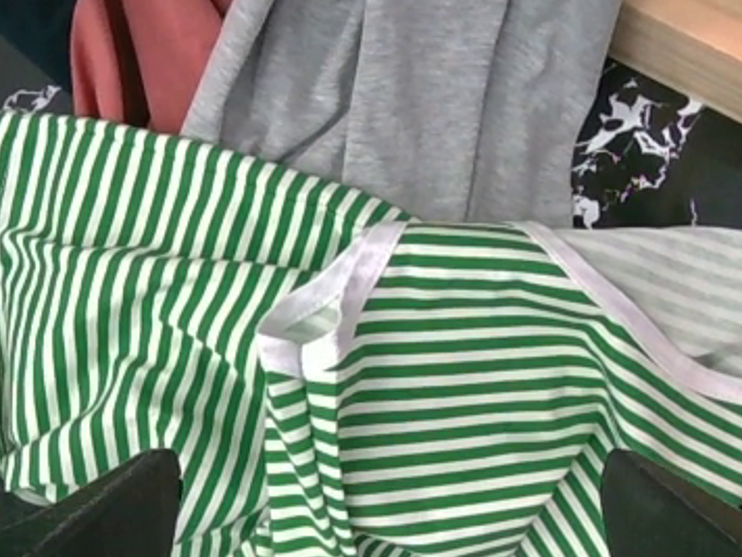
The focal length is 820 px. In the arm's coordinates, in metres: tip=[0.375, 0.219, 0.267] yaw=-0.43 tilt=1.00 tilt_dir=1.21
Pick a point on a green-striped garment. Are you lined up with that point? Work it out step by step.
Green-striped garment: pixel (392, 399)
Where the gripper would land, going straight down: (448, 465)
Offset right in the image ≈ -0.021 m
Offset up in the image ≈ 0.027 m
Image right, in the arm's axes = (cos(yaw), sin(yaw)) = (cos(-0.43), sin(-0.43)) = (0.909, -0.417)
Image up, in the arm's axes = (-sin(yaw), cos(yaw)) = (0.417, 0.909)
Move = offset right × image right + offset up × image up = -0.021 × (0.909, -0.417) + 0.027 × (0.417, 0.909) = (-0.008, 0.033) m
Goal = tip + move = (0.375, 0.219) + (-0.008, 0.033) = (0.367, 0.252) m
Length of the move = √((-0.008)² + 0.033²) = 0.034 m
Lined up (within 0.02 m)? 0.034 ≥ 0.02, so no
